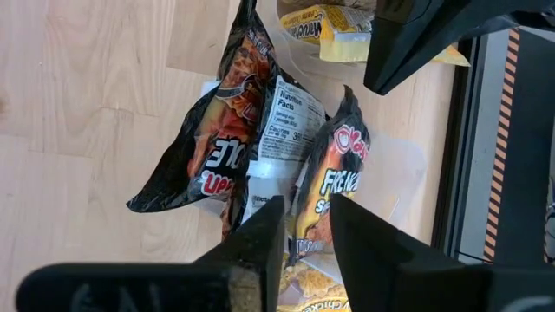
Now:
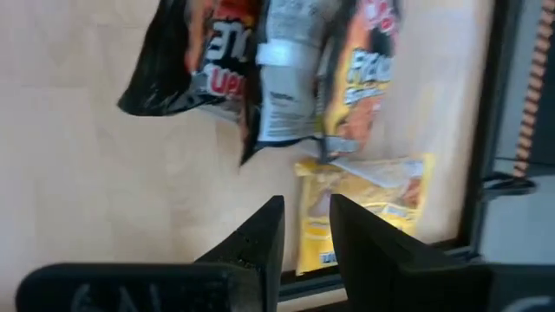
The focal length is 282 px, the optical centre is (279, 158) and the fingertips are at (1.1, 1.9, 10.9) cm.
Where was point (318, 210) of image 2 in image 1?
[283, 299]
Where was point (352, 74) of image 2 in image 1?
[324, 188]
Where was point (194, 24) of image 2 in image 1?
[201, 140]
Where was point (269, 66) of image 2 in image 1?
[255, 177]
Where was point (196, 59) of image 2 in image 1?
[196, 166]
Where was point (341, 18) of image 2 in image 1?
[319, 141]
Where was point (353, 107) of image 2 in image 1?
[323, 214]
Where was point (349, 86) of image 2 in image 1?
[321, 198]
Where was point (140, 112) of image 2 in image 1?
[142, 210]
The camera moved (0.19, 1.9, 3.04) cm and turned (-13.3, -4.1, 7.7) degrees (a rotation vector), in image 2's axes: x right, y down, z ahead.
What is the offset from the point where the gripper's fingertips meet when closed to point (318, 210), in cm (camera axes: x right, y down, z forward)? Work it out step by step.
Same point in image 1: (283, 299)
Lens distortion: small, but there's too little parallax to triangulate reliably
Estimated depth: about 26.0 cm
Right of the camera = (x - centre x) * depth / focal length = (318 - 279) * 26.0 / 282 = 3.6 cm
Down from the camera = (y - centre y) * depth / focal length = (210 - 158) * 26.0 / 282 = 4.8 cm
Offset = (right, down, depth) - fingertips = (3.6, 4.8, 26.0) - (1.1, 1.9, 10.9) = (2.5, 2.9, 15.1) cm
Would the fingertips close on that exact spot? no
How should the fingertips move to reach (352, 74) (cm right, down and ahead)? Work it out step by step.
Same point in image 1: (324, 188)
Lens distortion: small
With the camera's turn undone = (324, 188) rotated by (13.3, 4.1, -7.7) degrees = (345, 115)
Disparity in y = 115 - 74 = 41 px
Pixels from centre = 115 - 158 = -43 px
Depth = (focal length * move down - pixels from centre * move ahead) / disparity = (282 * 1.9 - (-43) * 3.04) / 41 = (535.8 - (-130.72)) / 41 = 666.52 / 41 = 16.3 cm
Right of the camera = (x - centre x) * depth / focal length = (352 - 279) * 16.3 / 282 = 4.2 cm
Down from the camera = (y - centre y) * depth / focal length = (74 - 158) * 16.3 / 282 = -4.9 cm
Offset = (right, down, depth) - fingertips = (4.2, -4.9, 16.3) - (1.1, 1.9, 10.9) = (3.1, -6.8, 5.4) cm
Would the fingertips close on that exact spot? no
